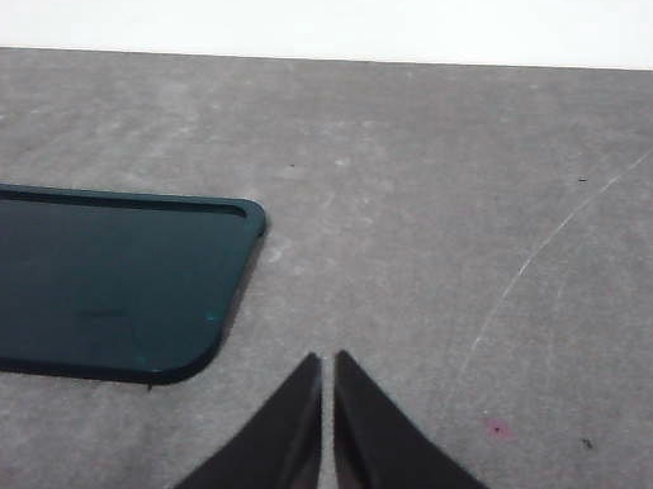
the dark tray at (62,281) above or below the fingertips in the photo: above
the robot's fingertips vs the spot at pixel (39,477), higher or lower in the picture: higher
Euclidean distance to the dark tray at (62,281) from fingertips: 26cm
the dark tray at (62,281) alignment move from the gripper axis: 15cm to the left / 7cm down
